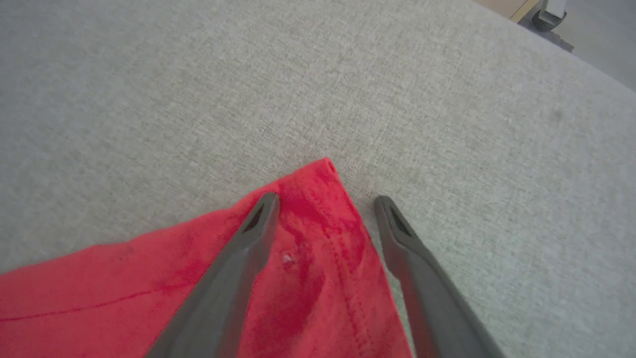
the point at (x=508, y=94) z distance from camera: 129 millimetres
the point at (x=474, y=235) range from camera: 109 millimetres
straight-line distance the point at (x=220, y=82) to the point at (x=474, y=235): 136 millimetres
